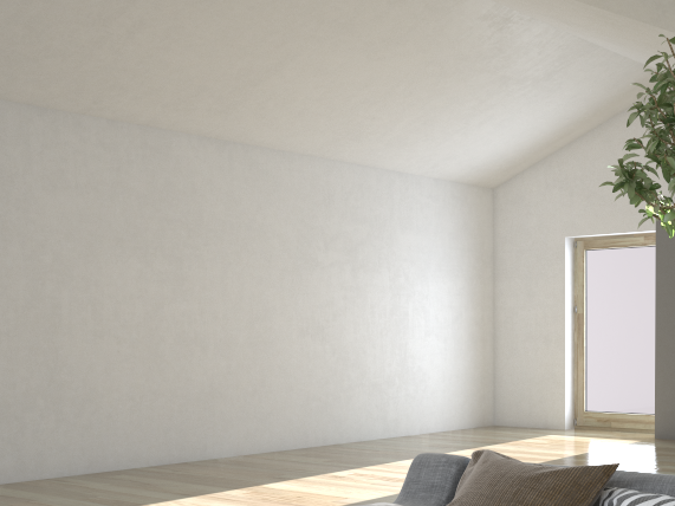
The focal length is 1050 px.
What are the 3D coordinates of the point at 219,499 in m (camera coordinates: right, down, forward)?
(-0.78, 1.61, 6.87)

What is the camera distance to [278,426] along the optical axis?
973 centimetres

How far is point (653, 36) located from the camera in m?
7.07

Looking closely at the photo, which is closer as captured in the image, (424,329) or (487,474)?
(487,474)

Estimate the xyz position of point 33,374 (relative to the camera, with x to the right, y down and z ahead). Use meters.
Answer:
(-2.24, 0.91, 8.08)

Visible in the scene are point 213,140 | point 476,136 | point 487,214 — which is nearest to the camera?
point 213,140

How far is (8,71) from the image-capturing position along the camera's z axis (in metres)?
7.80

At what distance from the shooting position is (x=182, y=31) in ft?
25.8

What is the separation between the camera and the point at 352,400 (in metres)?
10.4

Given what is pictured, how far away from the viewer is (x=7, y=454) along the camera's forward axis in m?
7.88

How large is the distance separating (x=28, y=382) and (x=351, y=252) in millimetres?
3619

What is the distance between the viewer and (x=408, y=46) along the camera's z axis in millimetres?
8809

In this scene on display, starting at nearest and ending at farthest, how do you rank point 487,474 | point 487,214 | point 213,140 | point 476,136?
point 487,474 < point 213,140 < point 476,136 < point 487,214

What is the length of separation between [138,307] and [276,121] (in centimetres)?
202

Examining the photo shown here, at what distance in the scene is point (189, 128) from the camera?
30.1 feet

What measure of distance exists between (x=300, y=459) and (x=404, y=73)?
3.42 meters

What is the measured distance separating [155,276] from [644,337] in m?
5.27

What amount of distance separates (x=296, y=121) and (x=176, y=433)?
290 centimetres

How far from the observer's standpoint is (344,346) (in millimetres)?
10404

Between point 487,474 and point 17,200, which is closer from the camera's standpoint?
point 487,474

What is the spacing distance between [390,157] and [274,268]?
181 centimetres

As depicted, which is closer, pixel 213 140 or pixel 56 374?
pixel 56 374

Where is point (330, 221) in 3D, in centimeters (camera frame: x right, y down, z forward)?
(-6, -29, 1038)
